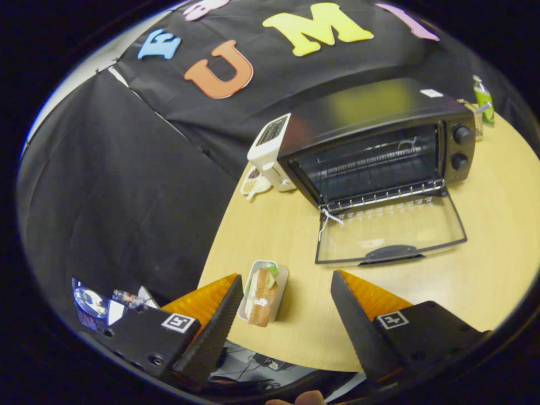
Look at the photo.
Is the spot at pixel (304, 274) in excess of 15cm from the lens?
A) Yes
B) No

A)

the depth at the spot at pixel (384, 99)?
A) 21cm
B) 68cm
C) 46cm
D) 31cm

A)

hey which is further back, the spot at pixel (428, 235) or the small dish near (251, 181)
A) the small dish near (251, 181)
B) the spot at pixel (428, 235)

A)

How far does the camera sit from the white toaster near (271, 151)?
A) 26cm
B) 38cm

B)

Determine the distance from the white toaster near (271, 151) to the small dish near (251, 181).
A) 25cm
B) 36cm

A)

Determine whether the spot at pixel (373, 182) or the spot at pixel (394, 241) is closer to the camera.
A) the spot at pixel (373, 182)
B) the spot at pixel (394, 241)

B)

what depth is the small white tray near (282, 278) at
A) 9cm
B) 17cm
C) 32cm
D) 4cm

C)

